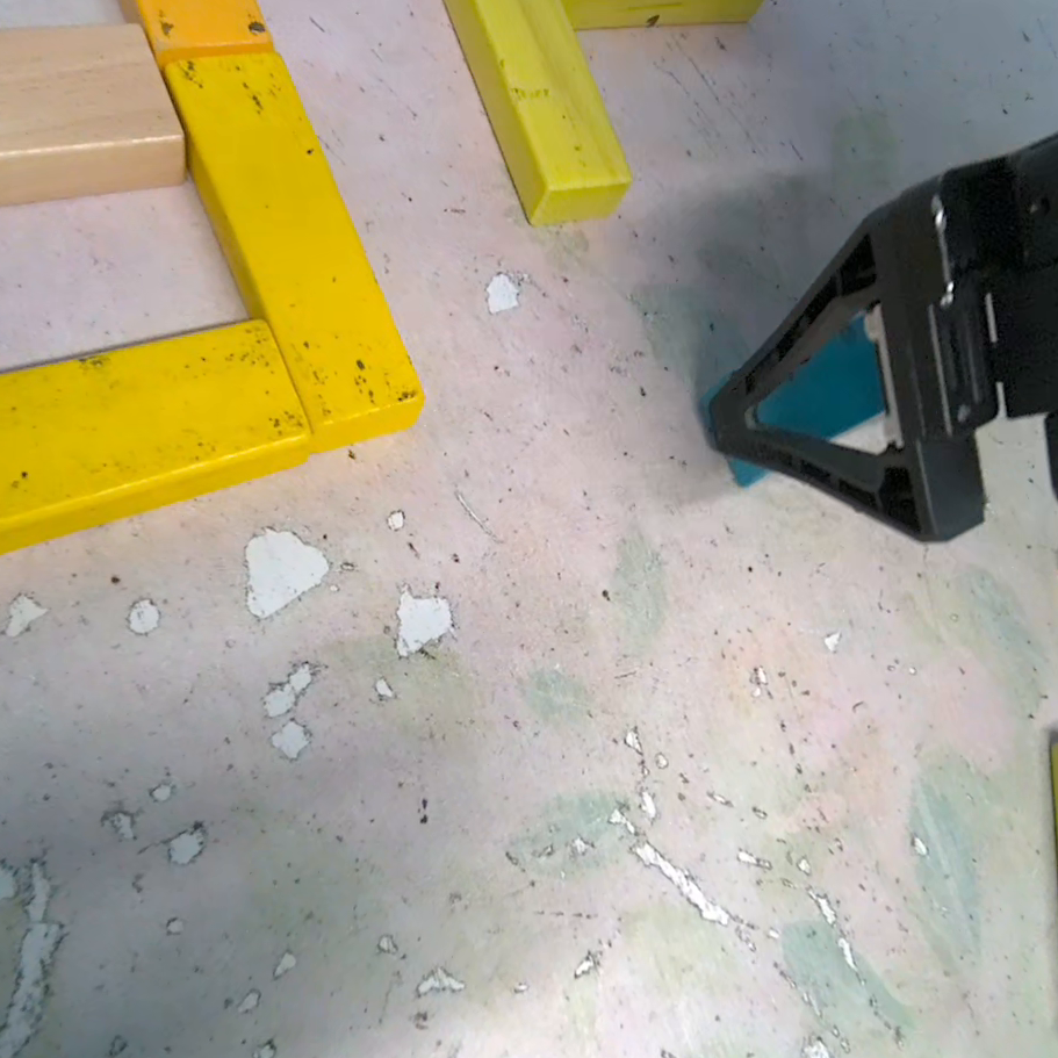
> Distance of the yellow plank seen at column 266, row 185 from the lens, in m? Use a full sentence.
The camera is separated from the yellow plank seen at column 266, row 185 by 0.184 metres.
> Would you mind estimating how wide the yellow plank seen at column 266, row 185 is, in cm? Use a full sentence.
To grasp the yellow plank seen at column 266, row 185, the gripper must open about 3.1 centimetres.
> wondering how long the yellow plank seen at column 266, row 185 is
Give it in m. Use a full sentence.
The overall length of the yellow plank seen at column 266, row 185 works out to 0.092 metres.
